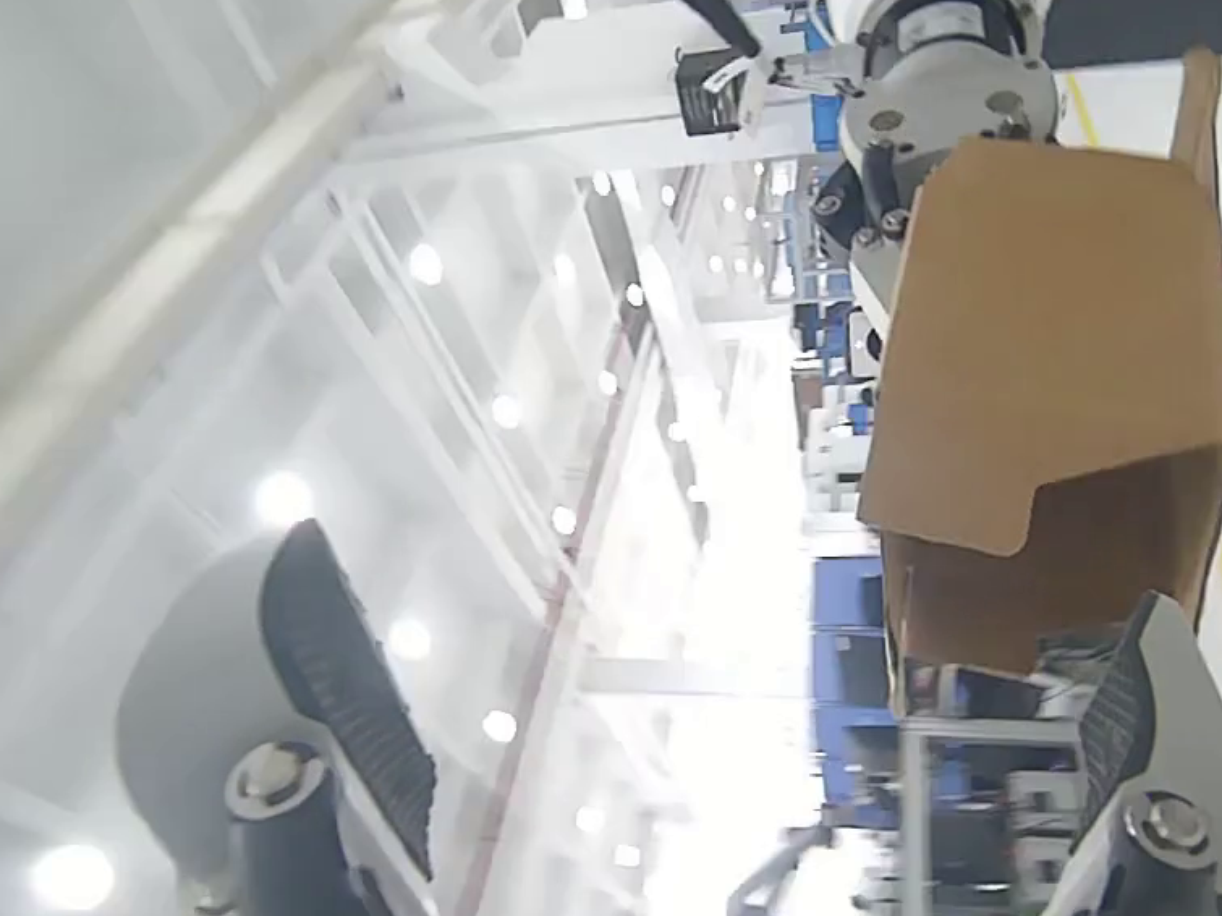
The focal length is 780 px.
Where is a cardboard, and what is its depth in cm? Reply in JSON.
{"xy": [1056, 419], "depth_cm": 17.1}
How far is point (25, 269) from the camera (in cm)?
443.0
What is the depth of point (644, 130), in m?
6.384
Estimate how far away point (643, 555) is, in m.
7.954
